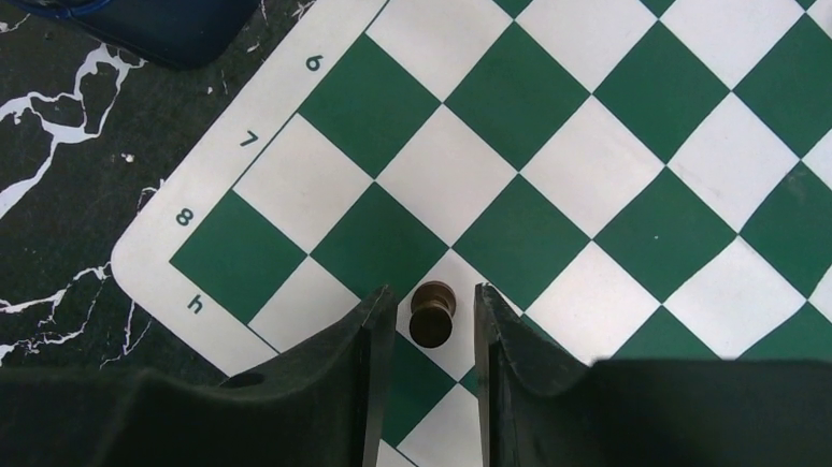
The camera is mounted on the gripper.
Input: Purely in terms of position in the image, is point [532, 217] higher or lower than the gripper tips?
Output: higher
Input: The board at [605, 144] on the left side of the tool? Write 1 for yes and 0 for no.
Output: 0
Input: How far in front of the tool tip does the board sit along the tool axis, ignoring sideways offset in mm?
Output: 51
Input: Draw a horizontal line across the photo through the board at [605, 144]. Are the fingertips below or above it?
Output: below
